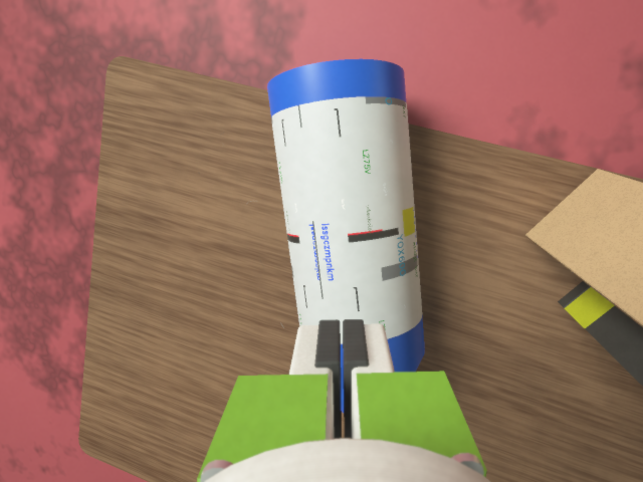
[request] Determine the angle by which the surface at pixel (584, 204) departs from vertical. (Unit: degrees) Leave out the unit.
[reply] 19
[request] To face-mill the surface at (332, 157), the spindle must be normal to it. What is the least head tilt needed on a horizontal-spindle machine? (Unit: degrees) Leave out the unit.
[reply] 85
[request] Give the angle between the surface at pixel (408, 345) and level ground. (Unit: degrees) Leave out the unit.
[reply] 53
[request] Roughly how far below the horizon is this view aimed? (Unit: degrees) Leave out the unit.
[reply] 70
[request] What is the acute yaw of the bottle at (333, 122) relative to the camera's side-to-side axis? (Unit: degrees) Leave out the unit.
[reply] 83
